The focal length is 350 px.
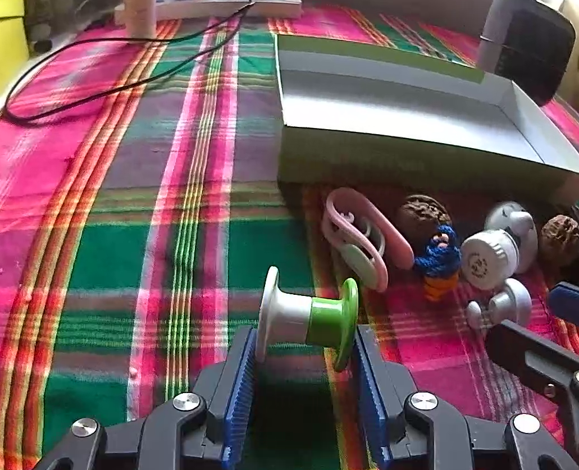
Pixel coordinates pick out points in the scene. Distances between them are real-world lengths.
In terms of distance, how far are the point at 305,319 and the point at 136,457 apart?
66 millimetres

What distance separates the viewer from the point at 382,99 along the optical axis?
10.20 inches

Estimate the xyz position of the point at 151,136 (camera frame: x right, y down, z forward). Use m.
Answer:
(-0.088, -0.064, 0.204)

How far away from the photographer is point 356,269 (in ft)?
0.481

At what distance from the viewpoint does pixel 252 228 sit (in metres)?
0.163

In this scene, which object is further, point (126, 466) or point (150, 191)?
point (150, 191)

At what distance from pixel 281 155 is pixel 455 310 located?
113 millimetres

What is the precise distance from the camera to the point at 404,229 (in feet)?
0.509

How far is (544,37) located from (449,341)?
36.3 cm

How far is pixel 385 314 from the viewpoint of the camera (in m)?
0.141

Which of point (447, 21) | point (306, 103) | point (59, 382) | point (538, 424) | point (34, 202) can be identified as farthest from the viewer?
point (447, 21)

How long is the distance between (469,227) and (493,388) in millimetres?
93

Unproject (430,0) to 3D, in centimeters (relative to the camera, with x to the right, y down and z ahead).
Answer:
(27.0, -46.7, 52.6)

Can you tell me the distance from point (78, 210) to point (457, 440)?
189 millimetres

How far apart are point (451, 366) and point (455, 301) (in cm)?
3.4

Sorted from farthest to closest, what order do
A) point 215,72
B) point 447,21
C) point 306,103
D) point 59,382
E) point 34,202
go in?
point 447,21 → point 215,72 → point 306,103 → point 34,202 → point 59,382

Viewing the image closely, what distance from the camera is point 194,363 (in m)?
0.120

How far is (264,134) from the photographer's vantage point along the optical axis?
21.1cm

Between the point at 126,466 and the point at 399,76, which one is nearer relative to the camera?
the point at 126,466

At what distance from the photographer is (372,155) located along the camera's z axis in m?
0.172

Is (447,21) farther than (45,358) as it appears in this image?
Yes

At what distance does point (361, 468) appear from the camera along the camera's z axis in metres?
0.100

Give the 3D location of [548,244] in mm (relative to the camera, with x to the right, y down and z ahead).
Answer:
(148, 4, 158)
